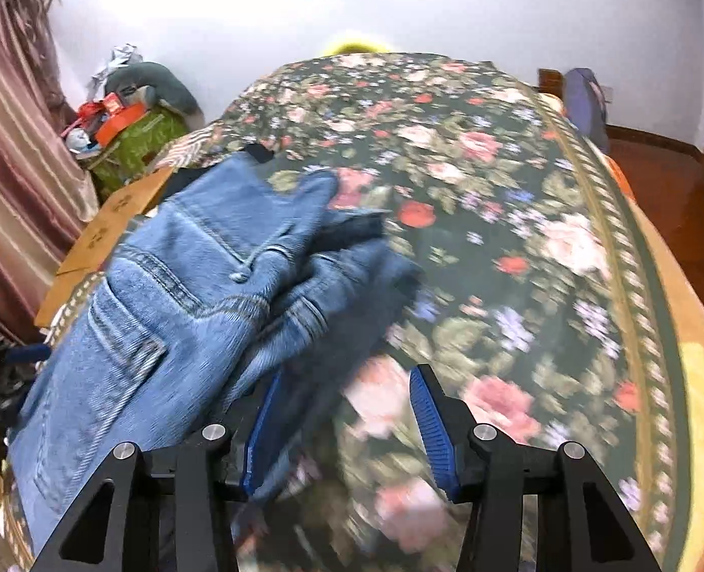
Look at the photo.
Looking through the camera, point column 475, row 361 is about 17.7 centimetres away.
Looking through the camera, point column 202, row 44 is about 108.2 centimetres away.
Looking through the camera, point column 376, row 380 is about 17.6 centimetres away.
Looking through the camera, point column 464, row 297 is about 20.7 centimetres away.
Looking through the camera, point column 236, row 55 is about 114.8 centimetres away.
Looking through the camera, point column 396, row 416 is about 15.9 centimetres away.
